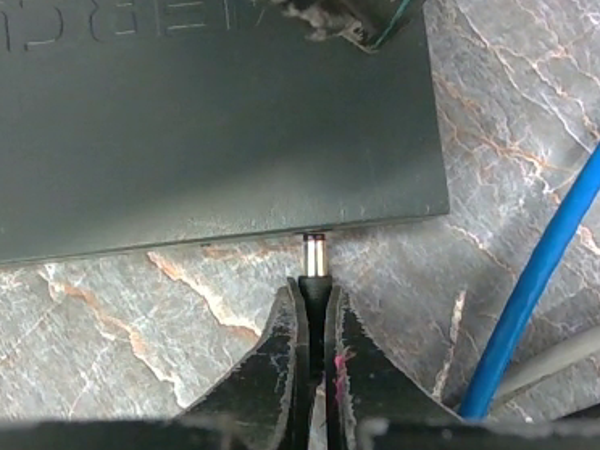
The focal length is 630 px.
Depth reading at the spot at (x=581, y=215), in centimeters?

14.4 cm

The spot at (x=399, y=116) — depth, in centimeters?

13.3 cm

I want to know how far the spot at (x=31, y=291) is from the spot at (x=204, y=242). (Unit: centimeters)

5.1 cm

